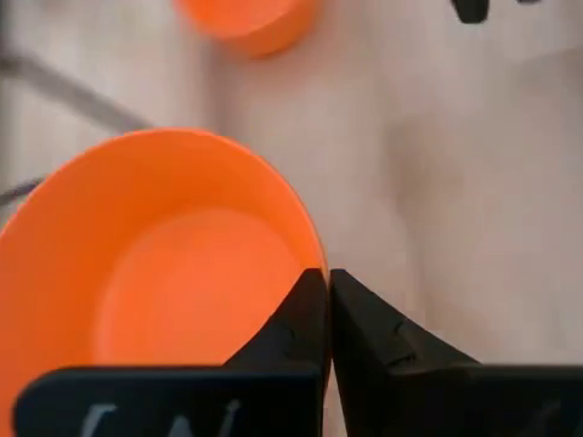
Q1. Now determine: the surface at (72,295) or the surface at (535,220), which is farther from the camera? Tell me briefly.
A1. Farther: the surface at (535,220)

Q2. Determine the distance from the plain orange plastic mini bowl at (143,273) to the surface at (535,220). Give it in cm. Tell me briefly.
A2. Roughly 23.0 cm.

Q3. Range to the plain orange plastic mini bowl at (143,273), in cm? Tell me briefly.
A3. Maybe 15.4 cm.

Q4. Please tell me the depth of the surface at (532,227) as seen from the camera. Give it in cm. Tell me briefly.
A4. Estimated at 24.4 cm.

